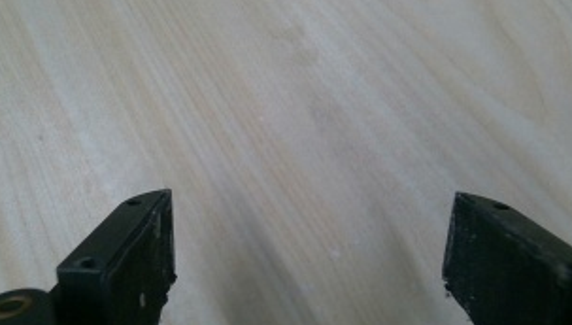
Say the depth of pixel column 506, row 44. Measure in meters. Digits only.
0.141
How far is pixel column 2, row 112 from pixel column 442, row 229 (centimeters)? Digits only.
15.4
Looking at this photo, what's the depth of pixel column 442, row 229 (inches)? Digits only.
4.9
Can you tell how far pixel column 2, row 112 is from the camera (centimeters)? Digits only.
14.2
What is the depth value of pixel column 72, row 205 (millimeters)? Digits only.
131
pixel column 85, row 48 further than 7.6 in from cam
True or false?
false
